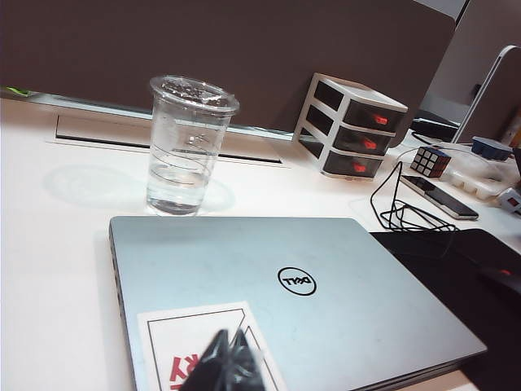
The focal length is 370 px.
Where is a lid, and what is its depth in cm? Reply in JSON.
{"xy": [190, 93], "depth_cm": 37.5}
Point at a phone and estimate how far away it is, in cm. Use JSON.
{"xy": [458, 211], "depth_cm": 72.3}
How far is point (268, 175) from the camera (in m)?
0.629
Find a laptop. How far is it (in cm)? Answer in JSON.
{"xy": [359, 327], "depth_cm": 32.9}
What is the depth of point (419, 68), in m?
0.852
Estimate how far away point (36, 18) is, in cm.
54.3
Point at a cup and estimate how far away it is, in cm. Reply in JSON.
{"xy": [194, 110], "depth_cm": 36.2}
